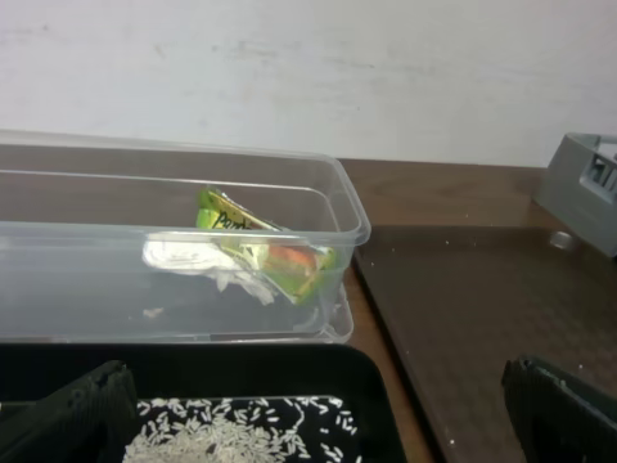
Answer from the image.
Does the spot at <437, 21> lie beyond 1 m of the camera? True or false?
false

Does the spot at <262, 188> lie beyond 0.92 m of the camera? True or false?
false

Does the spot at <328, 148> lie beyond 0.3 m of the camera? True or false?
true

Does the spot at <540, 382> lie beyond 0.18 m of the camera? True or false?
false

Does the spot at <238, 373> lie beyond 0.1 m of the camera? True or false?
true

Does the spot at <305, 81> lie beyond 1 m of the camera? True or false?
false

